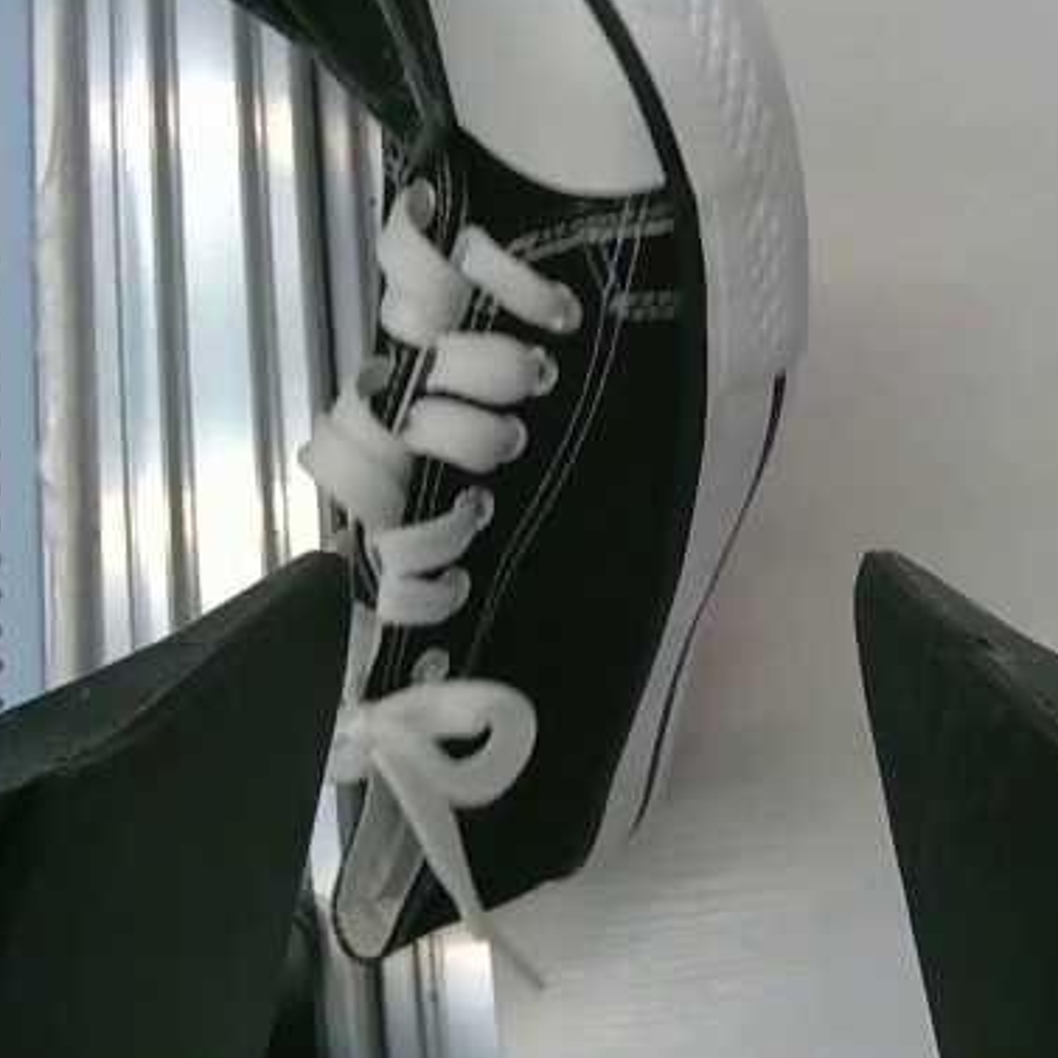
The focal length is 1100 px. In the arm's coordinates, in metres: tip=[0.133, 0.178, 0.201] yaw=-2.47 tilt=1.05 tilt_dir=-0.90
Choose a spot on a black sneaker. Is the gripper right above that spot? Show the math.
Black sneaker: pixel (545, 453)
Where the gripper would land: (602, 590)
Offset right in the picture ≈ -0.011 m
Offset up in the picture ≈ 0.024 m
Picture right, in the arm's axes = (cos(yaw), sin(yaw)) = (cos(-2.47), sin(-2.47)) = (-0.783, -0.622)
Picture up, in the arm's axes = (-sin(yaw), cos(yaw)) = (0.622, -0.783)
Move = offset right * picture right + offset up * picture up = -0.011 * (-0.783, -0.622) + 0.024 * (0.622, -0.783) = (0.024, -0.012) m
New position = tip + move = (0.133, 0.178) + (0.024, -0.012) = (0.157, 0.166) m
Length of the move = sqrt(0.024^2 + (-0.012)^2) = 0.027 m
Lined up (within 0.02 m)? 0.027 >= 0.02, so no
